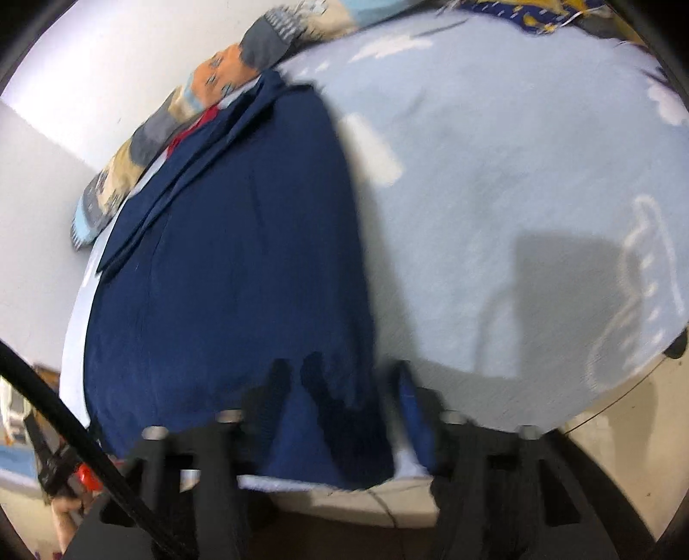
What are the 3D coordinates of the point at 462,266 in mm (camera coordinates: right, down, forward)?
(63, -15, 125)

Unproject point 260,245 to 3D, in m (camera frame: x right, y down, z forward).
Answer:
(-0.056, -0.035, 0.179)

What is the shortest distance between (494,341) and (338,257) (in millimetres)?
96

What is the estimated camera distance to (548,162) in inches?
4.56

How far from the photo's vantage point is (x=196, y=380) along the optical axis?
0.17m

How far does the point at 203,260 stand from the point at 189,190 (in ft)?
0.52

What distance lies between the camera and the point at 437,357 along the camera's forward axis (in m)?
0.12

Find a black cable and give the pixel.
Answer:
[65,414]

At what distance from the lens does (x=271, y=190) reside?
198 mm

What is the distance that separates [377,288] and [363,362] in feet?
0.13

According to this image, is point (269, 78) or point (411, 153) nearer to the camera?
point (411, 153)

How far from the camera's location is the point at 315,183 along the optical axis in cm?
17.8

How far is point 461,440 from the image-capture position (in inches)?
2.52

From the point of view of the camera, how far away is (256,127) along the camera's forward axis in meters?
0.27

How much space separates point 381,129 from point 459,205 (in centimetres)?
10.4

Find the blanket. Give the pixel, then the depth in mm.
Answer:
(495, 172), 131 mm

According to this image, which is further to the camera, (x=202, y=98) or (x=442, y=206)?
(x=202, y=98)

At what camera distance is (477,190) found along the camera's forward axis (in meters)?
0.13

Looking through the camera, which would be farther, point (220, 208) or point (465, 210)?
point (220, 208)
